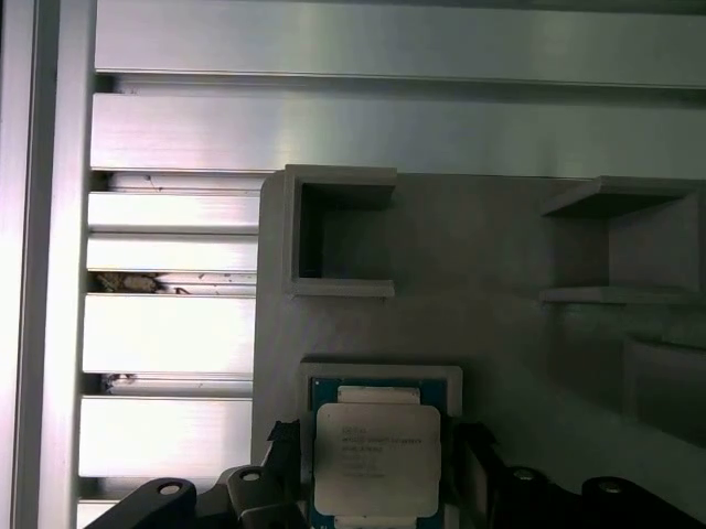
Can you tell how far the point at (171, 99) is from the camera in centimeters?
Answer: 17.2 cm
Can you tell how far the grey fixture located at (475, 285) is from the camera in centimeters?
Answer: 16.6 cm
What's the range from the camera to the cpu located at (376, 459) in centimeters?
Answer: 14.8 cm
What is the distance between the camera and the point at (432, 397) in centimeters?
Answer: 15.2 cm
